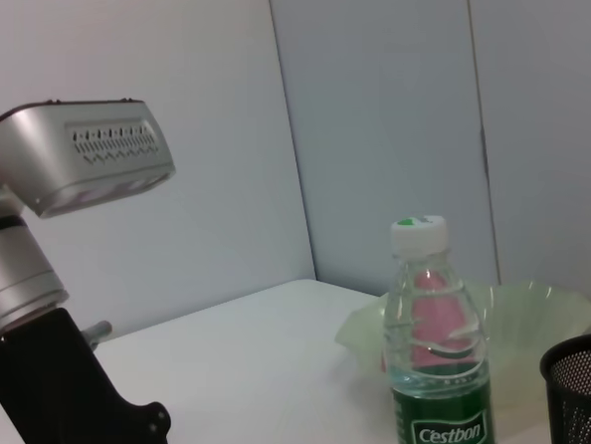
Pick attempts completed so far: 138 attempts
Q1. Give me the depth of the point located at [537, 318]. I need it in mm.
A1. Looks like 563 mm.

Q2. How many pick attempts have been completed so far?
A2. 138 attempts

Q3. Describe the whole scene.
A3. A clear plastic drink container with a printed label stands on a white surface, in front of a pale translucent bowl with something pink showing behind the container. Part of a black mesh holder is at the right edge, and a silver and black device reaches in from the left. Plain pale panels form the background.

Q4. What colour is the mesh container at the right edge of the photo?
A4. The mesh container is black.

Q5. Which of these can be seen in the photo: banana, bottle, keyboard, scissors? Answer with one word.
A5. Bottle

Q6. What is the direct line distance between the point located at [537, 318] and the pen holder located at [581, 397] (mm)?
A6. Somewhere around 303 mm.

